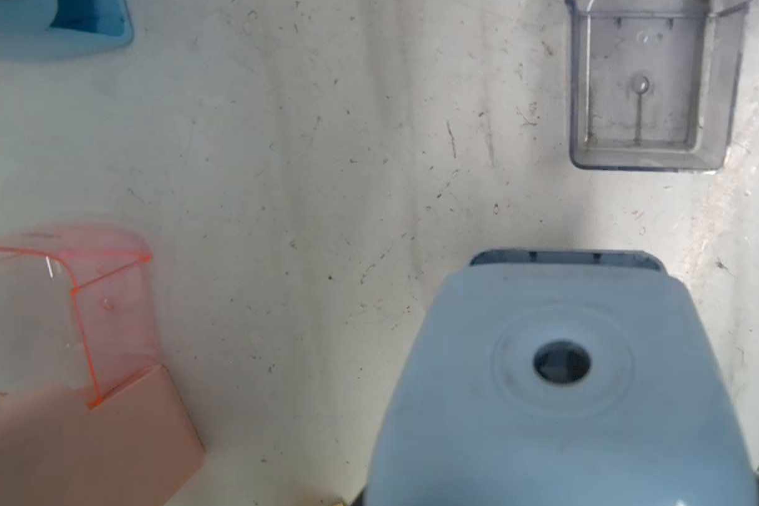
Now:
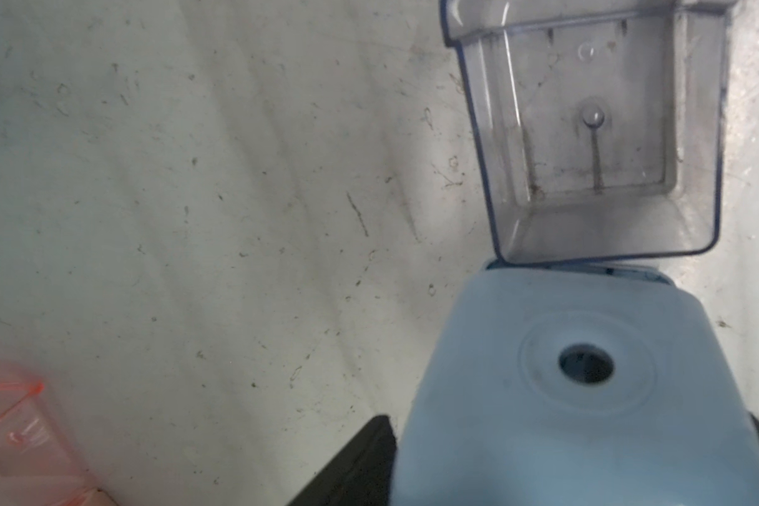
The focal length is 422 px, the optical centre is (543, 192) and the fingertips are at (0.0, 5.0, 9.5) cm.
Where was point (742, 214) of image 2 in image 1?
[742, 175]
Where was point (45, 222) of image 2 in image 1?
[202, 115]
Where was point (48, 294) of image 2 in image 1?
[183, 176]
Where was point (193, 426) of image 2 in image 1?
[266, 311]
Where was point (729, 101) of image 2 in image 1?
[739, 87]
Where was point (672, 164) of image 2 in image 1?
[694, 129]
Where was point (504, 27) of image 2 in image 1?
[588, 12]
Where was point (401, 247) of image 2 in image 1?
[479, 169]
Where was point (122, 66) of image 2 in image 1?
[303, 3]
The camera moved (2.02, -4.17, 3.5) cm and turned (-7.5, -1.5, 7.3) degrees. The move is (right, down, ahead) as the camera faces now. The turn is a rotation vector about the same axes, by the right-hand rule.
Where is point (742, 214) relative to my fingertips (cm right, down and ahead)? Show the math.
Match in image 1: (742, 175)
Lens distortion: small
Corrected for the turn = (742, 175) rotated by (7.5, 1.5, -7.3) degrees = (752, 92)
Parallax in y = 92 - 214 = -122 px
Pixels from centre = 92 - 192 = -100 px
Depth = (focal length * move down - pixels from centre * move ahead) / parallax = (422 * (-4.17) - (-100) * 3.5) / (-122) = (-1759.74 - (-350)) / (-122) = -1409.74 / (-122) = 11.6 cm
Right of the camera = (x - centre x) * depth / focal length = (742 - 543) * 11.6 / 422 = 5.5 cm
Down from the camera = (y - centre y) * depth / focal length = (214 - 192) * 11.6 / 422 = 0.6 cm
Offset = (right, down, depth) - fingertips = (5.5, 0.6, 11.6) - (0.0, 5.0, 9.5) = (5.5, -4.4, 2.1) cm
Would the fingertips close on that exact spot? no
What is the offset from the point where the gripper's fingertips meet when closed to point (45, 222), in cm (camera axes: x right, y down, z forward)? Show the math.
Match in image 1: (202, 115)
Lens distortion: small
Corrected for the turn = (202, 115) rotated by (7.5, 1.5, -7.3) degrees = (201, 103)
Parallax in x = 201 - 45 = 156 px
Pixels from centre = 201 - 543 = -342 px
Depth = (focal length * move right - pixels from centre * move ahead) / parallax = (422 * 2.02 - (-342) * 3.5) / 156 = (852.44 - (-1197)) / 156 = 2049.44 / 156 = 13.1 cm
Right of the camera = (x - centre x) * depth / focal length = (45 - 543) * 13.1 / 422 = -15.5 cm
Down from the camera = (y - centre y) * depth / focal length = (222 - 192) * 13.1 / 422 = 0.9 cm
Offset = (right, down, depth) - fingertips = (-15.5, 0.9, 13.1) - (0.0, 5.0, 9.5) = (-15.5, -4.1, 3.6) cm
Would the fingertips close on that exact spot? no
